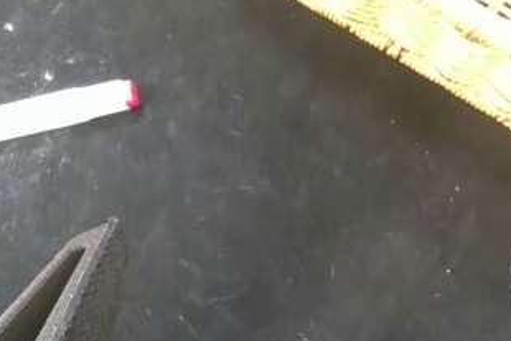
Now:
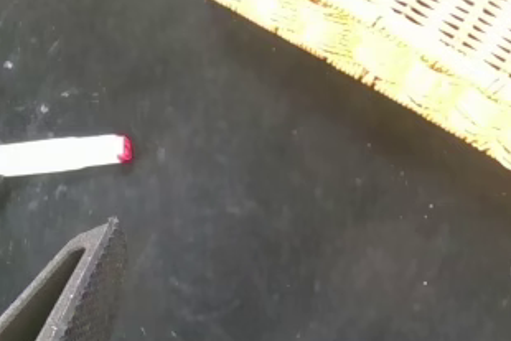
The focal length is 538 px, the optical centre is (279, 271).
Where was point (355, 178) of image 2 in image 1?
[376, 157]
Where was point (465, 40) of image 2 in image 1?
[501, 9]
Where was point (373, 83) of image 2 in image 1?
[399, 55]
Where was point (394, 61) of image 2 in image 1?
[424, 31]
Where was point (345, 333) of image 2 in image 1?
[361, 321]
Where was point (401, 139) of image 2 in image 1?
[427, 116]
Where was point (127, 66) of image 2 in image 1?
[136, 32]
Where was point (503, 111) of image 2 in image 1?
out of view
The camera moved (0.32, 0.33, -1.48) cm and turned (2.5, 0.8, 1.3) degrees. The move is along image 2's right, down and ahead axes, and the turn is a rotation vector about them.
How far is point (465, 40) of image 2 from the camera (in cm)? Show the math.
Same point in image 1: (501, 9)
Lens distortion: small
Without the rotation = (501, 9) rotated by (-2.5, -0.8, -1.3) degrees = (482, 34)
Disparity in x = 482 - 465 = 17 px
Pixels from centre = 482 - 279 = 203 px
Depth = (focal length × move right - pixels from centre × move ahead) / disparity = (538 × 0.32 - 203 × (-1.48)) / 17 = (172.16 - (-300.44)) / 17 = 472.6 / 17 = 27.8 cm
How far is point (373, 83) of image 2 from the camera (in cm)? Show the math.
Same point in image 1: (399, 55)
Lens distortion: small
Without the rotation = (399, 55) rotated by (-2.5, -0.8, -1.3) degrees = (385, 80)
Disparity in x = 385 - 373 = 12 px
Pixels from centre = 385 - 279 = 106 px
Depth = (focal length × move right - pixels from centre × move ahead) / disparity = (538 × 0.32 - 106 × (-1.48)) / 12 = (172.16 - (-156.88)) / 12 = 329.04 / 12 = 27.4 cm
